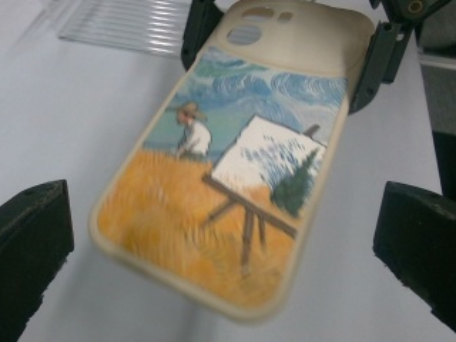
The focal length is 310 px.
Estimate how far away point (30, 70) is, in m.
0.313
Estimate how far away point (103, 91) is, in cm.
29.8
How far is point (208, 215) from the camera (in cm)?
12.3
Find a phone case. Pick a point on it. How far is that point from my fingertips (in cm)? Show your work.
Where the fingertips would meet: pixel (221, 191), depth ≈ 11.4 cm
Phone case: pixel (204, 210), depth ≈ 12.5 cm
Forward = object depth - fingertip depth = 12.5 - 11.4 = 1.1 cm
Right of the fingertips ≈ -0.6 cm
Down from the fingertips ≈ 0.8 cm
Distance = √(forward² + right² + down²) = √(1.1² + (-0.6)² + 0.8²) = 1.5 cm
